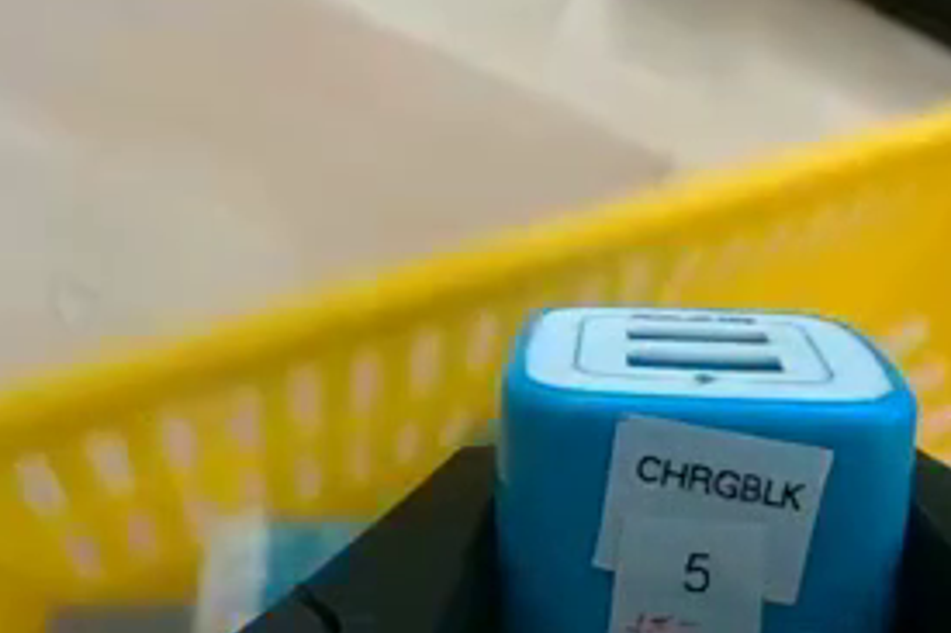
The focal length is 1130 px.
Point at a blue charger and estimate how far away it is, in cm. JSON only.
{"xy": [703, 427], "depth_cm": 8.3}
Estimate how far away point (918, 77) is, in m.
0.221
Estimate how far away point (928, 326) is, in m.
0.176
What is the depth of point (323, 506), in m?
0.142
